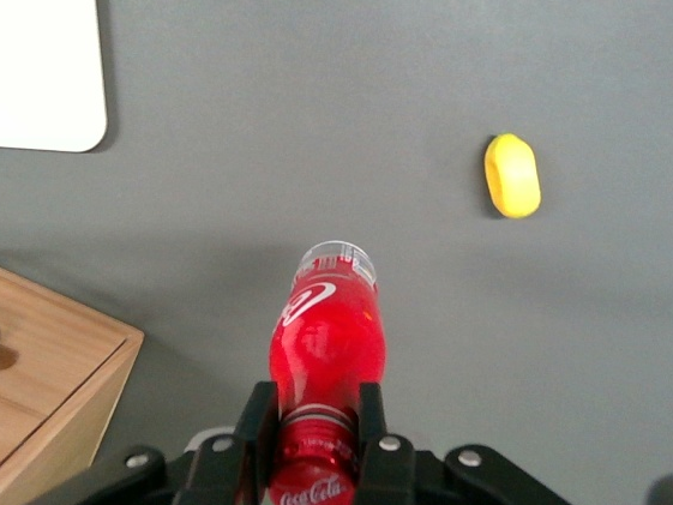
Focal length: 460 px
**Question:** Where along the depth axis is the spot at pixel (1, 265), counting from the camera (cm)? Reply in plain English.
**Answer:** The estimated depth of the spot at pixel (1, 265) from the camera is 53.3 cm.

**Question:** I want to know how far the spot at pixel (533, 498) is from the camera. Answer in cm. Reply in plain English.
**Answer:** The distance between the lens and the spot at pixel (533, 498) is 8.7 cm.

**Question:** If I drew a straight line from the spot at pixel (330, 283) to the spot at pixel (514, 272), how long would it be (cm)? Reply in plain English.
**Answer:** The distance separating the spot at pixel (330, 283) and the spot at pixel (514, 272) is roughly 37.2 cm.

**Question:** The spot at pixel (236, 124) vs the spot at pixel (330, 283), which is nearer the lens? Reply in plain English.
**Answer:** Of the spot at pixel (236, 124) and the spot at pixel (330, 283), the shallower in depth is the spot at pixel (330, 283).

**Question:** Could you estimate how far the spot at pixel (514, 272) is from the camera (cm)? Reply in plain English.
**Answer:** Seen from the camera, the spot at pixel (514, 272) lies at a depth of 52.3 cm.

